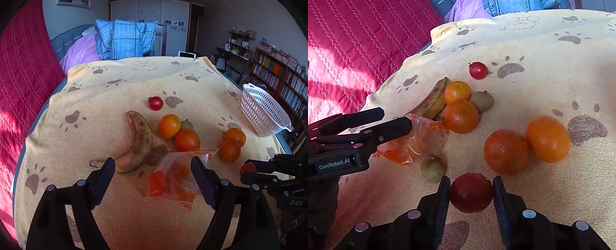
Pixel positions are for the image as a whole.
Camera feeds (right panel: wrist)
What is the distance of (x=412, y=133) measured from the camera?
17.6 cm

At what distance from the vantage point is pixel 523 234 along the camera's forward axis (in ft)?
0.206

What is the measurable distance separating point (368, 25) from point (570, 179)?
111.3 centimetres

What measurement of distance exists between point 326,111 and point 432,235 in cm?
96.8

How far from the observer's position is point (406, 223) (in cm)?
6.8

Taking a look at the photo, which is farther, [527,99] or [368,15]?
[368,15]

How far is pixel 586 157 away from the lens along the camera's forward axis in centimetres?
12.8

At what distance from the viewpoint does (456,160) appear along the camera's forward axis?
0.182m

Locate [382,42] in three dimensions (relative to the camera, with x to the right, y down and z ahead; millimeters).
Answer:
(-459, -485, 866)

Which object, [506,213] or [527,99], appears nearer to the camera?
[506,213]

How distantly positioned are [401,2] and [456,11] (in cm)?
50.0

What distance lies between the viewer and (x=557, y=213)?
0.108 meters

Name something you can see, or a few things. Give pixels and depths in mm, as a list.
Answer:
- red tomato [471,192]: 104 mm
- bag [426,137]: 178 mm
- oranges [461,117]: 188 mm

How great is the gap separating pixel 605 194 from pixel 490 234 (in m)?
0.100

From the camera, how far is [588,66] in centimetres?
19.7

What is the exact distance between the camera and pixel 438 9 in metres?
1.205

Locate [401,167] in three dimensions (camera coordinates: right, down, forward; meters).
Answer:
(-0.075, 0.052, 0.207)

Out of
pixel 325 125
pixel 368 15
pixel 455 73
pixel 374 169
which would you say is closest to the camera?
pixel 325 125
